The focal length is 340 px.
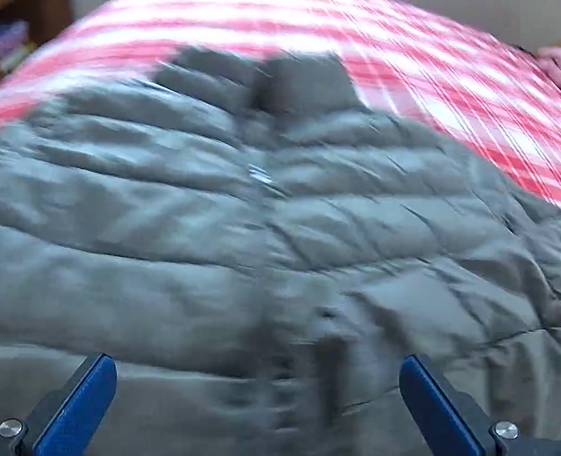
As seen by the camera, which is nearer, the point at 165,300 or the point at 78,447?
the point at 78,447

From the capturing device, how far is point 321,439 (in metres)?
0.14

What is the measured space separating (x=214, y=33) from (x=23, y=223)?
17.89 inches

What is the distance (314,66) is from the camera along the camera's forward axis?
32.9cm

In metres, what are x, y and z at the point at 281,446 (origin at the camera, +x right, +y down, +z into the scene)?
(0.002, 0.103, 0.140)

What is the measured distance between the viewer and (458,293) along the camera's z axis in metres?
0.18

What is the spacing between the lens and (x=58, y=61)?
0.41m

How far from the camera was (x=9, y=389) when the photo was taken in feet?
0.38

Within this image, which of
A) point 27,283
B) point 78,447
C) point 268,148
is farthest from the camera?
point 268,148

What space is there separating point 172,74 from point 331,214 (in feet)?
0.71

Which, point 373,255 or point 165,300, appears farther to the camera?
point 373,255

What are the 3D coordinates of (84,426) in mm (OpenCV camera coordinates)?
(-56, 57, 75)

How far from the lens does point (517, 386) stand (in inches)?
6.10

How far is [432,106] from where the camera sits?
429 mm

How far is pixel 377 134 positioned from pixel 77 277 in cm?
27.0

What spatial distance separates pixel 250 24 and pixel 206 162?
436mm

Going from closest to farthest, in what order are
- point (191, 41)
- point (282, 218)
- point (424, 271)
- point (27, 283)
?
1. point (27, 283)
2. point (424, 271)
3. point (282, 218)
4. point (191, 41)

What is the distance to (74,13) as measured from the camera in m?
1.57

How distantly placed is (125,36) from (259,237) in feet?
1.59

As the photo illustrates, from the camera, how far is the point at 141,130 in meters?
0.26

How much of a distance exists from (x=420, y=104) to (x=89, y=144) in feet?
1.33

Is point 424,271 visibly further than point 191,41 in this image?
No

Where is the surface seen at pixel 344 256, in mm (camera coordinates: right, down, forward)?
(39, 17, 206)
